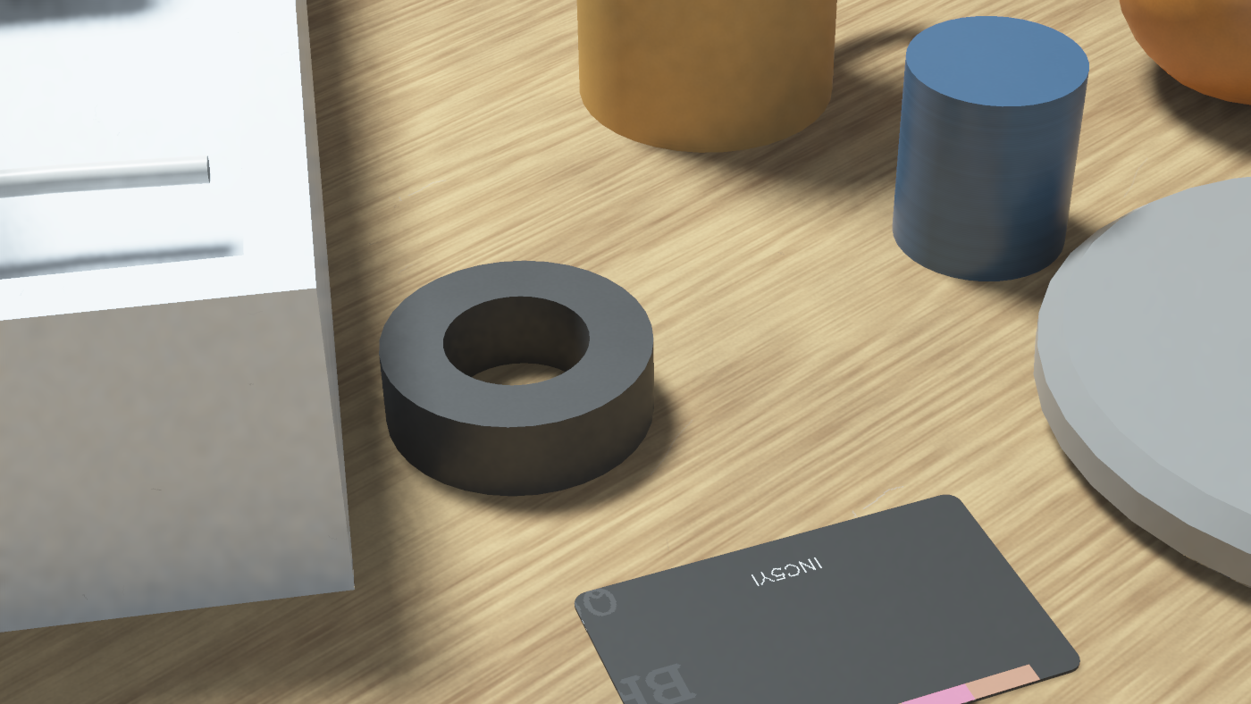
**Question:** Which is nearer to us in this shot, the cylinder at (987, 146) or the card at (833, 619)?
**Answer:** The card

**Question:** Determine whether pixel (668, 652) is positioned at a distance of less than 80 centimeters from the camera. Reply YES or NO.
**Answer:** YES

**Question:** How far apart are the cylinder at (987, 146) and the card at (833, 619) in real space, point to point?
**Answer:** About 12.8 centimeters

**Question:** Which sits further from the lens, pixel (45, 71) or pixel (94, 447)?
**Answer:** Pixel (45, 71)

